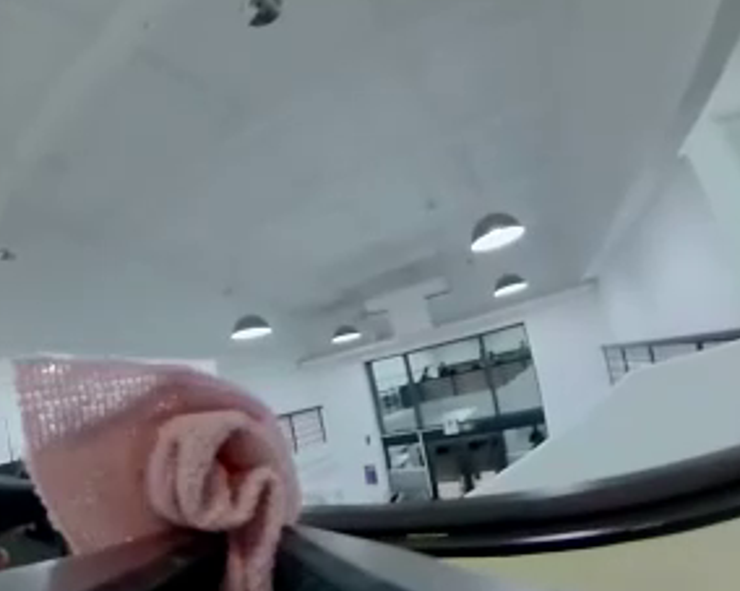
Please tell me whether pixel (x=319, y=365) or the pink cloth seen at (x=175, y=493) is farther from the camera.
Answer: pixel (x=319, y=365)
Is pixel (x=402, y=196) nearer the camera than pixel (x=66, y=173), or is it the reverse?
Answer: pixel (x=66, y=173)
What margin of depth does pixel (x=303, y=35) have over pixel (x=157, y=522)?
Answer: 240 cm
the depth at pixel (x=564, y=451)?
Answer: 169 cm
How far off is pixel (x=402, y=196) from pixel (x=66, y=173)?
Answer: 346 cm
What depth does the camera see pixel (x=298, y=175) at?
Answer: 379 cm
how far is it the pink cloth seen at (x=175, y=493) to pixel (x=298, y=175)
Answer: 396 cm
